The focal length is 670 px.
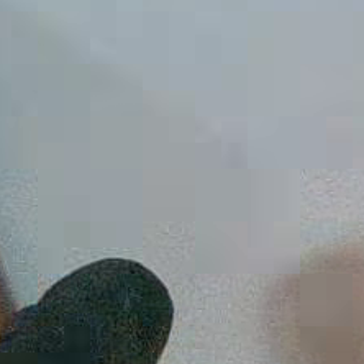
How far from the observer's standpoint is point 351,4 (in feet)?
1.437

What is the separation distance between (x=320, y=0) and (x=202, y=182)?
16.2 centimetres

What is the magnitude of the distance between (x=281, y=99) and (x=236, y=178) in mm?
71

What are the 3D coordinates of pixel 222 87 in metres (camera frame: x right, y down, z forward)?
(0.030, -0.067, 0.489)

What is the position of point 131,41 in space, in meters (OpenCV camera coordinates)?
(-0.033, -0.098, 0.498)

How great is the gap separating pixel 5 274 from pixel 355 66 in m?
0.357

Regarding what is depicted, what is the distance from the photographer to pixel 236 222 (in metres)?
0.527

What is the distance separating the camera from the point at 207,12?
47.2 cm

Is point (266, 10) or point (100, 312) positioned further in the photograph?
point (266, 10)

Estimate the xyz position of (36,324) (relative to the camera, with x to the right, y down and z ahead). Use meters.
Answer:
(-0.017, 0.017, 0.081)

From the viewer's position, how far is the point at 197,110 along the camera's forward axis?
502mm

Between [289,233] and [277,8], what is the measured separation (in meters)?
0.168

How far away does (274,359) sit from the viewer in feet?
1.860

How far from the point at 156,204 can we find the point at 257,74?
0.447 feet

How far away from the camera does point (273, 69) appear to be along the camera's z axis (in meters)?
0.471

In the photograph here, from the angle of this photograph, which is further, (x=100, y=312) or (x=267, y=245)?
(x=267, y=245)

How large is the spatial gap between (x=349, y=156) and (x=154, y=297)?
1.317ft

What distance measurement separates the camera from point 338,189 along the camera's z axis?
1.603 ft

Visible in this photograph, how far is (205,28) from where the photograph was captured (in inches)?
18.76

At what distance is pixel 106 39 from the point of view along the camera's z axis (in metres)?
0.504
